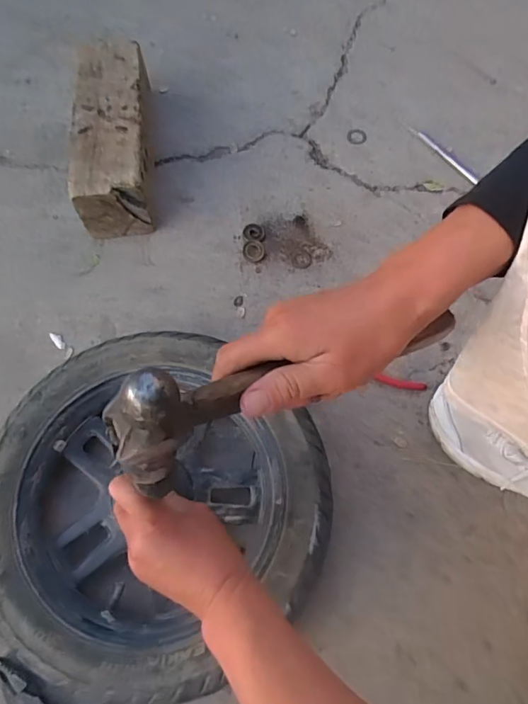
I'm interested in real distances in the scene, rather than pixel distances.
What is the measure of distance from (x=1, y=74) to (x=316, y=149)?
0.486 metres

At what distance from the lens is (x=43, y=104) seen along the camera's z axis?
728mm

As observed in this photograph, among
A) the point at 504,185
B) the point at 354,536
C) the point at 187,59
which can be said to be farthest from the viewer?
the point at 187,59

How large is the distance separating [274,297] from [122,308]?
194mm

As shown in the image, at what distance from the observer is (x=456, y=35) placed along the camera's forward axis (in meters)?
0.819

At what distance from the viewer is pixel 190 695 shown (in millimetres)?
438

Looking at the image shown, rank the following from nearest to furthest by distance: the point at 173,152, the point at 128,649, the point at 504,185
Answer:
the point at 504,185 < the point at 128,649 < the point at 173,152

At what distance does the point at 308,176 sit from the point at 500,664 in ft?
2.031

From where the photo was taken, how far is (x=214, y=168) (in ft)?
2.282

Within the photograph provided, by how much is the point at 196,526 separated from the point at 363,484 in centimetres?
23.9

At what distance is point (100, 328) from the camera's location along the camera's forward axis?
620 mm

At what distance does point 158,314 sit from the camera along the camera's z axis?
622 millimetres

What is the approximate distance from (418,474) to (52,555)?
397 mm

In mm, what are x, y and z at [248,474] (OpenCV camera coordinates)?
(-17, 131, 529)

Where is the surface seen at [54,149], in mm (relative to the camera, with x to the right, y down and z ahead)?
(-296, -285, 700)

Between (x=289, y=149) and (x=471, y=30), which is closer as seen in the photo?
(x=289, y=149)

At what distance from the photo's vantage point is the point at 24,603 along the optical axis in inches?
18.08

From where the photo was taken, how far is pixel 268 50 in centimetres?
77.8

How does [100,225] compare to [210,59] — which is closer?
[100,225]

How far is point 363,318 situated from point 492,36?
0.805 metres

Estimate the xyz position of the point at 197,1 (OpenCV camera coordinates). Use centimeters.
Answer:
(-10.8, -57.3, 81.4)

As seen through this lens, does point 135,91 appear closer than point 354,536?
No

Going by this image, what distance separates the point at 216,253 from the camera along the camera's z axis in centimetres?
65.7
